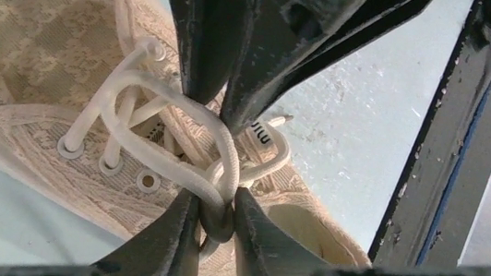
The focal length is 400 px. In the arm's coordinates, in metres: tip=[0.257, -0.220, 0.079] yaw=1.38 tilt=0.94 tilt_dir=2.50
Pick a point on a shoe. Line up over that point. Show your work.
Shoe: at (5, 23)
Where the gripper would land: (146, 171)
Offset right in the picture: about -0.067 m
Offset up in the picture: about 0.061 m
Picture right, in the arm's axes = (cos(yaw), sin(yaw)) = (cos(1.38), sin(1.38)) = (0.190, 0.982)
Picture up, in the arm's axes = (-sin(yaw), cos(yaw)) = (-0.982, 0.190)
Move = offset right * picture right + offset up * picture up = -0.067 * (0.190, 0.982) + 0.061 * (-0.982, 0.190) = (-0.073, -0.054) m
Goal = tip + move = (0.257, -0.220) + (-0.073, -0.054) = (0.184, -0.274) m
Length of the move = sqrt((-0.073)^2 + (-0.054)^2) = 0.091 m
Lined up to begin with (within 0.02 m)? 0.091 >= 0.02, so no
